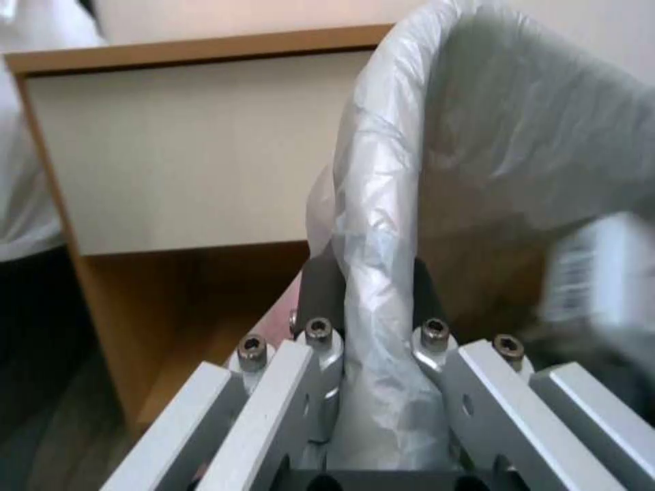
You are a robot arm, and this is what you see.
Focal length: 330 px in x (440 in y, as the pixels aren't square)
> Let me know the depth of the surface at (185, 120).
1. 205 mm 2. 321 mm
2
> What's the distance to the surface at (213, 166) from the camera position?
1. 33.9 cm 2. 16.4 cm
1
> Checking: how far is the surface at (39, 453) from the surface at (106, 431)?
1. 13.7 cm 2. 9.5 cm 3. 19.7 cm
2
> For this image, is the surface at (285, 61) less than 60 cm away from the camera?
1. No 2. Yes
2
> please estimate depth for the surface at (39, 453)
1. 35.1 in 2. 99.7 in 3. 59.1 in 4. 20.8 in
4
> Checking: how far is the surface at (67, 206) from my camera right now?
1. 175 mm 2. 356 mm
2
